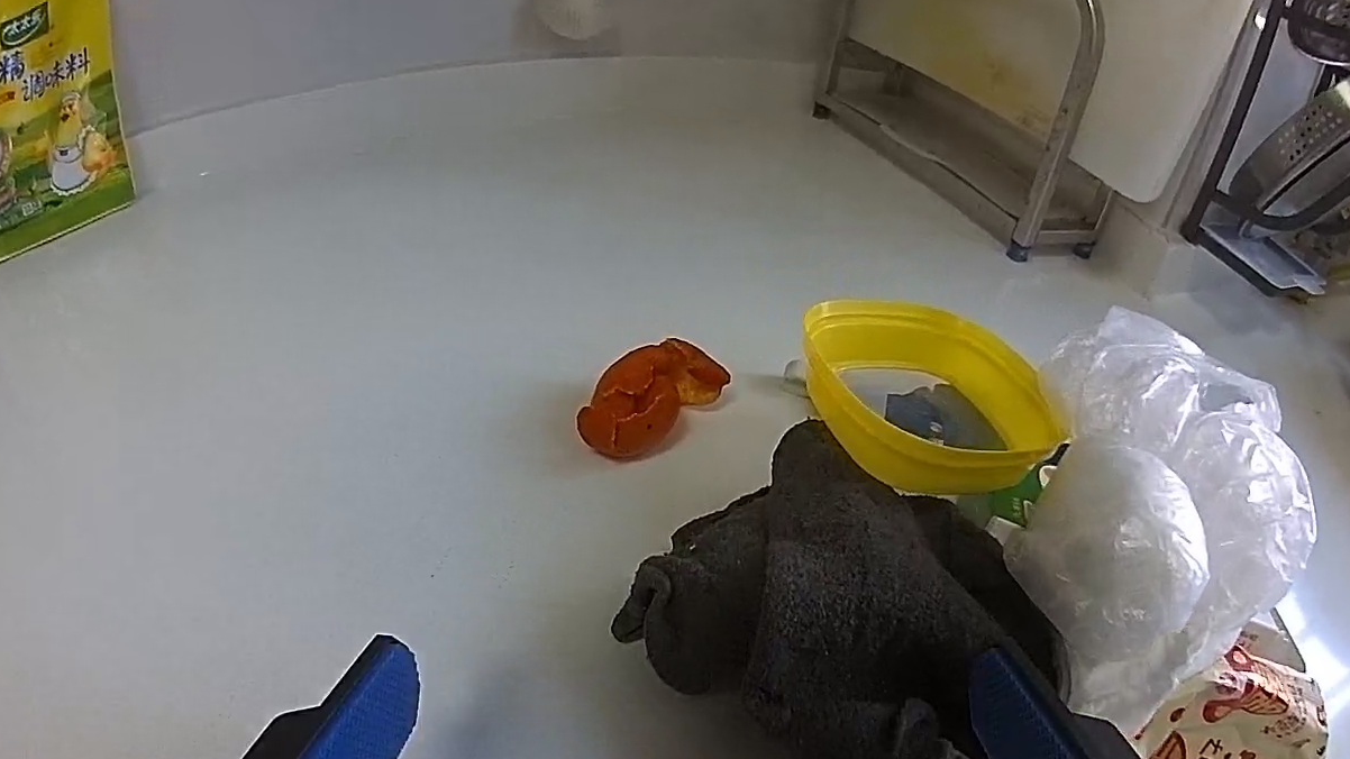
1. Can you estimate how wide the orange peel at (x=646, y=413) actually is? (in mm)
It's about 27 mm across.
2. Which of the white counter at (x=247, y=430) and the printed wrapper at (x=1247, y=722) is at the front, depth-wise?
The printed wrapper is closer to the camera.
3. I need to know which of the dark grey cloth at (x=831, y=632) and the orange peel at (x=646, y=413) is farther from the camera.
It's the orange peel.
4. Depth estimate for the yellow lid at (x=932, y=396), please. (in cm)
The depth is 19.2 cm.
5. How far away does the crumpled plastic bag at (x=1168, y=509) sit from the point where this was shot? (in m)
Approximately 0.114 m.
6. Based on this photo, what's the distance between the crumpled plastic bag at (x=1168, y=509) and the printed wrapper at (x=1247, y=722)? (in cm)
I get 7.8 cm.
